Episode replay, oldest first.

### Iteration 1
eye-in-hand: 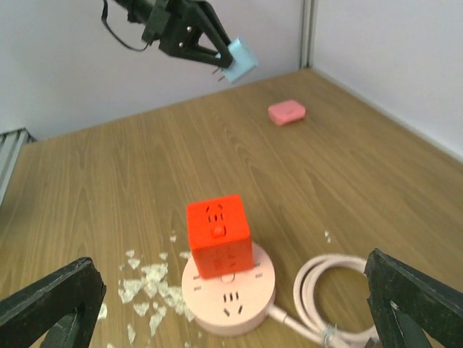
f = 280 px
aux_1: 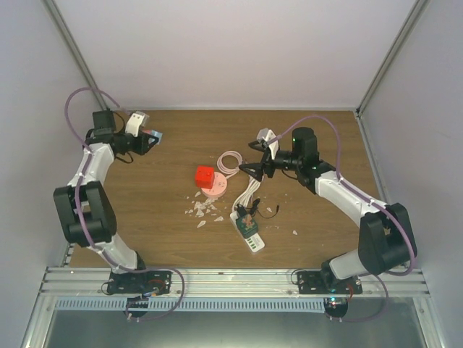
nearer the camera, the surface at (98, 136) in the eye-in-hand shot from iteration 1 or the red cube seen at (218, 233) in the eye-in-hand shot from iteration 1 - The red cube seen at (218, 233) in the eye-in-hand shot from iteration 1.
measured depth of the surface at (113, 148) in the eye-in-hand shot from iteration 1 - 55.7 centimeters.

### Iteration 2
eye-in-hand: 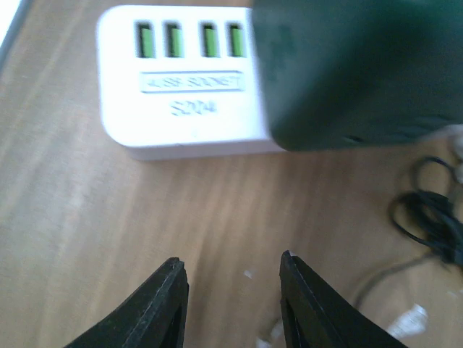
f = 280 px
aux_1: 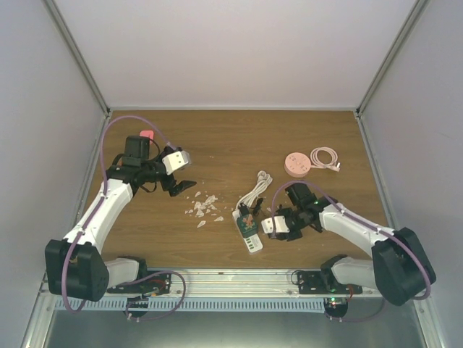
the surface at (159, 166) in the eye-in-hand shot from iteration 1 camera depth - 49.8 centimeters.
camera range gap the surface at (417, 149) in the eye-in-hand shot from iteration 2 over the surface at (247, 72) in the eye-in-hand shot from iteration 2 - 4.3 centimeters.
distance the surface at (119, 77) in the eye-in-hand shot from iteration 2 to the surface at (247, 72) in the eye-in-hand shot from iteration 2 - 4.4 centimeters.
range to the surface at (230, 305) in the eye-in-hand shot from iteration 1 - 27.9 centimeters.
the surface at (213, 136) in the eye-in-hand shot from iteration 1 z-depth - 54.9 centimeters.
